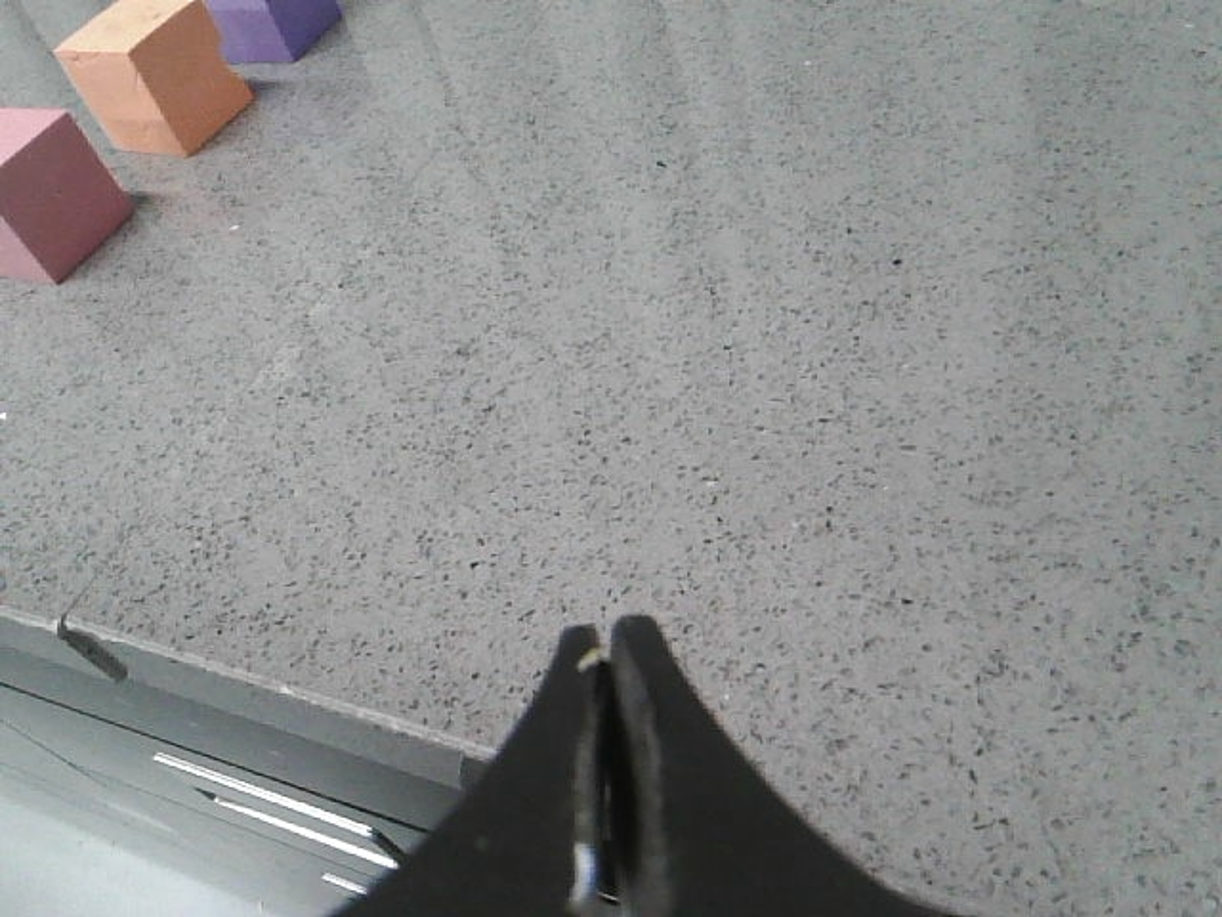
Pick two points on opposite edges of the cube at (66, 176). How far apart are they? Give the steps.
Real span ≈ 7.8 cm
Edges: (66, 111), (66, 276)
Span in pixels = 276 - 111 = 165 px
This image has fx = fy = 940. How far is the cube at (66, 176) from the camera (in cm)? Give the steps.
Distance = focal length × real span / span in pixels = 940 × 7.8 / 165 = 44.4 cm
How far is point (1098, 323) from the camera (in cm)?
31.3
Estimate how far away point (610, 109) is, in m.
0.470
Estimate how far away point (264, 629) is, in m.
0.302
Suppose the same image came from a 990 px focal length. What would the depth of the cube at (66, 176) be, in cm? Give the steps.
Distance = focal length × real span / span in pixels = 990 × 7.8 / 165 = 46.8 cm
